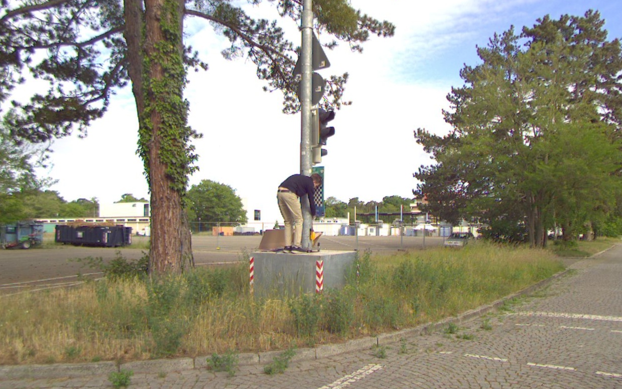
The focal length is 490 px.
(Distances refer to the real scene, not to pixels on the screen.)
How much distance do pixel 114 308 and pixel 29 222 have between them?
29367 mm

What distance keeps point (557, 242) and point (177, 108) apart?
37.0m

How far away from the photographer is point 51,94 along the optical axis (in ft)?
42.5

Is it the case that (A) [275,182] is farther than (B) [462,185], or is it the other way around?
(B) [462,185]

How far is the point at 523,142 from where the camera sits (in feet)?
111

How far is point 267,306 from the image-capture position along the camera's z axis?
700 cm

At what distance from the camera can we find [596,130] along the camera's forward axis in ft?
110

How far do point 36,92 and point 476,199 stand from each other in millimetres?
30936

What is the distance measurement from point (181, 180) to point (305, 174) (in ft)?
10.1

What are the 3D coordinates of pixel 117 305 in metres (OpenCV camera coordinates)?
(-2.83, 1.56, 7.03)

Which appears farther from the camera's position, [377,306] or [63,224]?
[63,224]

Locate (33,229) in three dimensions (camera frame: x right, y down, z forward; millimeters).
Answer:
(-18318, 2211, 31876)

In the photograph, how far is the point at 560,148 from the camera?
33749 mm

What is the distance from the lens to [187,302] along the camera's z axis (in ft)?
24.3

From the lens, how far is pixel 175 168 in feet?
32.3

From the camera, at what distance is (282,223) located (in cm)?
832

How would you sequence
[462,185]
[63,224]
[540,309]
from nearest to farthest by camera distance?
[540,309] → [63,224] → [462,185]

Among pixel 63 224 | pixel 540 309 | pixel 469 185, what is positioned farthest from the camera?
pixel 469 185

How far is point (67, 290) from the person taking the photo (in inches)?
360

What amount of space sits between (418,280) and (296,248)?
8.21ft

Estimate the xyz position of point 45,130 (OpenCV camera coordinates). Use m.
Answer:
(-8.16, -1.86, 15.07)

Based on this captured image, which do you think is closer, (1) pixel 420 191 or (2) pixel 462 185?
(1) pixel 420 191

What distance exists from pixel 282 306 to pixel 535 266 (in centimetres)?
1274
